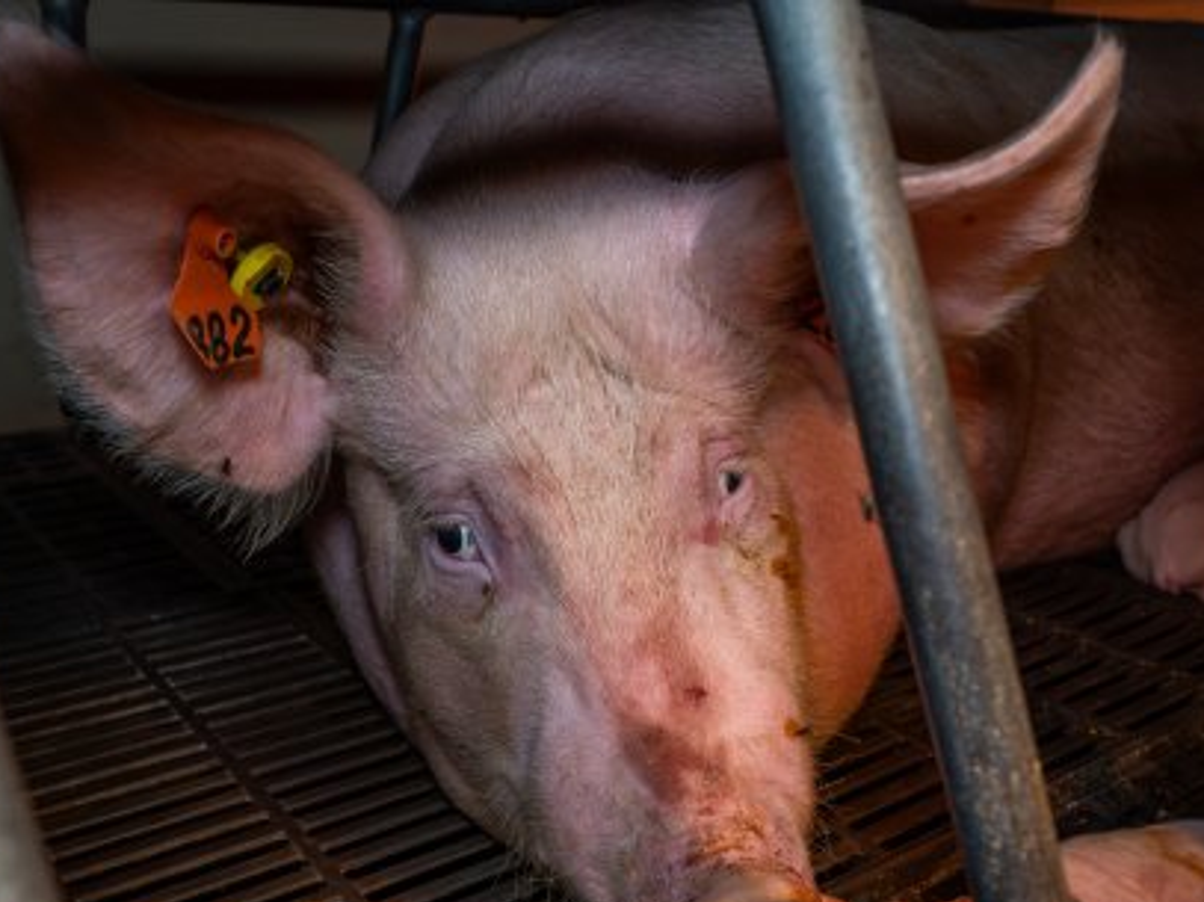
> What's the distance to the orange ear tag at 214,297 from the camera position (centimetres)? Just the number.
57.7
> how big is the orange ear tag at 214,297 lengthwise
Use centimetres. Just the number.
5.7
